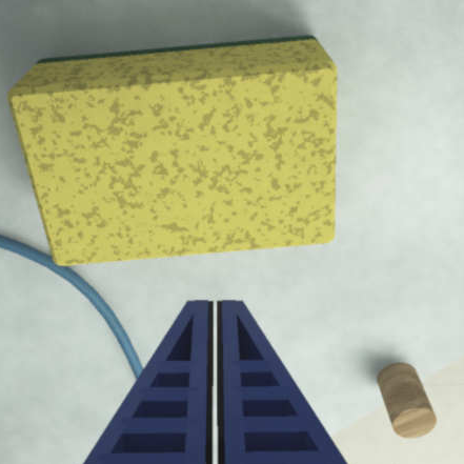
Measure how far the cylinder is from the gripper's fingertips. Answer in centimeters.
16.7cm
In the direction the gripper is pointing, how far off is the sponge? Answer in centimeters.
6.6cm
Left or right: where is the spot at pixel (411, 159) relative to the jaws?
right
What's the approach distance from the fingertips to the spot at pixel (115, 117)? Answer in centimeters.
6.5cm
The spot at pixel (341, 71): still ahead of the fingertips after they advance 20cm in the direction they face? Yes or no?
no
